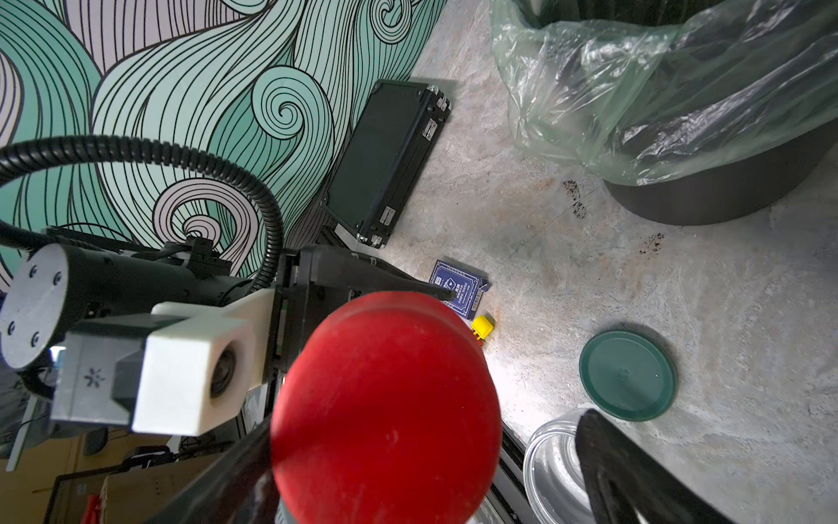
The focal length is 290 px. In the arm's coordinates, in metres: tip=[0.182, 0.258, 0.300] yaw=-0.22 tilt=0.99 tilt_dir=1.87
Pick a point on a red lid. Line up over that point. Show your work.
Red lid: pixel (385, 408)
Spot straight below the gripper: (428, 426)
Offset right in the image ≈ 0.006 m, ignoring height (the point only appears left of the landing spot because of the viewpoint)
Offset up in the image ≈ 0.006 m
Image right, in the arm's axes = (cos(yaw), sin(yaw)) = (cos(-0.22), sin(-0.22)) = (0.976, -0.218)
Image up, in the arm's axes = (-sin(yaw), cos(yaw)) = (0.218, 0.976)
Move = offset right * image right + offset up * image up = 0.006 * (0.976, -0.218) + 0.006 * (0.218, 0.976) = (0.007, 0.005) m
Goal = tip + move = (0.182, 0.258) + (0.007, 0.005) = (0.189, 0.263) m
Length of the move = sqrt(0.007^2 + 0.005^2) = 0.009 m
Lined up before the move (within 0.02 m)? 0.009 < 0.02, so yes
